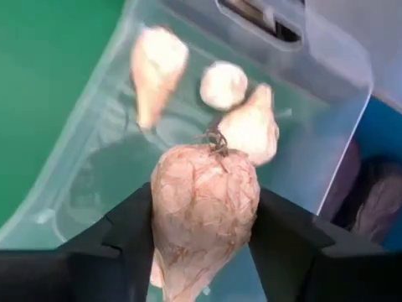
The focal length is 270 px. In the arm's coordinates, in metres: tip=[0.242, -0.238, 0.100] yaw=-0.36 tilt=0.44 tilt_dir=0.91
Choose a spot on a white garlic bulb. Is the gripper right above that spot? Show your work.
White garlic bulb: at (204, 209)
Going straight down, the gripper lands at: (193, 196)
Offset right in the picture: about -0.004 m
Offset up in the picture: about 0.000 m
Picture right, in the arm's axes = (cos(yaw), sin(yaw)) = (cos(-0.36), sin(-0.36)) = (0.936, -0.352)
Picture up, in the arm's axes = (-sin(yaw), cos(yaw)) = (0.352, 0.936)
Move = offset right * picture right + offset up * picture up = -0.004 * (0.936, -0.352) + 0.000 * (0.352, 0.936) = (-0.004, 0.001) m
New position = tip + move = (0.242, -0.238) + (-0.004, 0.001) = (0.238, -0.237) m
Distance to move = sqrt((-0.004)^2 + 0.001^2) = 0.004 m
Lined up (within 0.02 m)? 0.004 < 0.02, so yes
